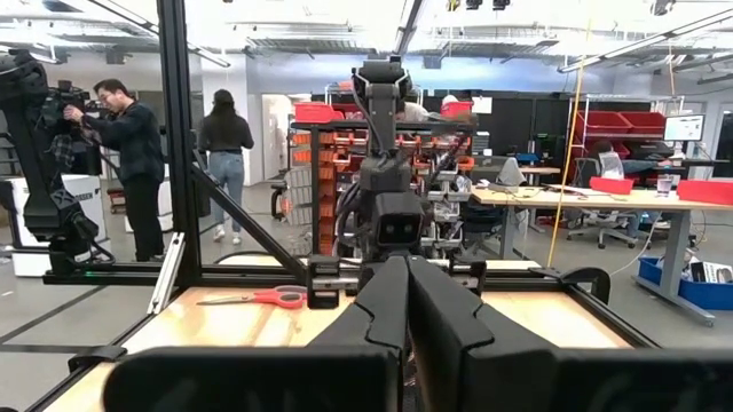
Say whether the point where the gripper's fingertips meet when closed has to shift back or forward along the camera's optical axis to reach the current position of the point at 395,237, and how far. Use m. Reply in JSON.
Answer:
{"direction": "forward", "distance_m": 0.262}

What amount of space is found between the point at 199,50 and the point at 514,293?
17.066ft

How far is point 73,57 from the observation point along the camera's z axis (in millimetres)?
4548

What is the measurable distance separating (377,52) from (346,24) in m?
0.646

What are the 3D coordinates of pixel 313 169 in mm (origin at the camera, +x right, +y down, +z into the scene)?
(-367, -254, 2509)

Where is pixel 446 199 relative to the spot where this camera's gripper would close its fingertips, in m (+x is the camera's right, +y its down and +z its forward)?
(0.445, -0.065, 2.054)

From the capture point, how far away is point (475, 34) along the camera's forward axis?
4531mm

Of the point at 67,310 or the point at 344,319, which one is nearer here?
the point at 344,319

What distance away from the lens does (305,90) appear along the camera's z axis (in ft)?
16.413

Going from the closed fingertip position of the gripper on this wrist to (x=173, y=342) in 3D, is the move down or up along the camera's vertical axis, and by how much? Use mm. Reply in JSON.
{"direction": "down", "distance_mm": 169}

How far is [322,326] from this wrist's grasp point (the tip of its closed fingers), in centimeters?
48.9

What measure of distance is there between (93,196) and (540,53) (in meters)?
5.010

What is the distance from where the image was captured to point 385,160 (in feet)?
1.406

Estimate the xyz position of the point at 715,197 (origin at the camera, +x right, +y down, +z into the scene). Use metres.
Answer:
(2.037, -0.060, 2.159)

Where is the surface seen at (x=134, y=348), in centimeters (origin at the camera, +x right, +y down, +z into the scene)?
(-31.4, 19.0, 49.5)

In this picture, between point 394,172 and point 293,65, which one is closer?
point 394,172

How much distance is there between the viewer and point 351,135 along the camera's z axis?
2429 millimetres

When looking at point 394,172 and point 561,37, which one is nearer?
point 394,172

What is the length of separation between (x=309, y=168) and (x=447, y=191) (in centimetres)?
97.5

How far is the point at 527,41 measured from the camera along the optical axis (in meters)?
4.514

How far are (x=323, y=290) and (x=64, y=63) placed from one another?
5.881 m

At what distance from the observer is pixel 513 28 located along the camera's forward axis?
14.258 ft

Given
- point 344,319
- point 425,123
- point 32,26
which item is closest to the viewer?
point 344,319

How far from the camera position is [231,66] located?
487.9 centimetres

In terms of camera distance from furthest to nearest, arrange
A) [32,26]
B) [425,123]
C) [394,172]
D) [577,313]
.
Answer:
[32,26] → [425,123] → [577,313] → [394,172]

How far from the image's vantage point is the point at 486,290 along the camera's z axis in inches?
27.42

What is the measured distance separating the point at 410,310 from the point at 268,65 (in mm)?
5406
